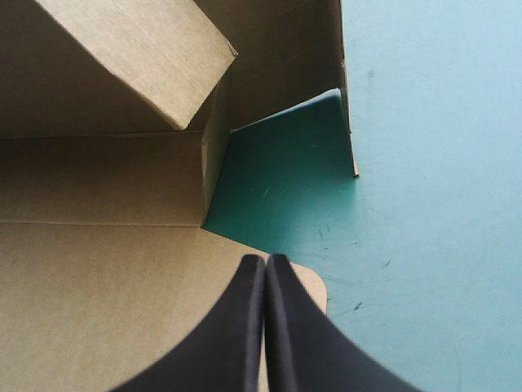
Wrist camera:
L/R of the box at x=99, y=295 w.r.t. gripper: Left.
estimated depth of the box at x=99, y=295: 29 centimeters.
Image-frame vertical shift to point the gripper at the box at x=99, y=295: Down.
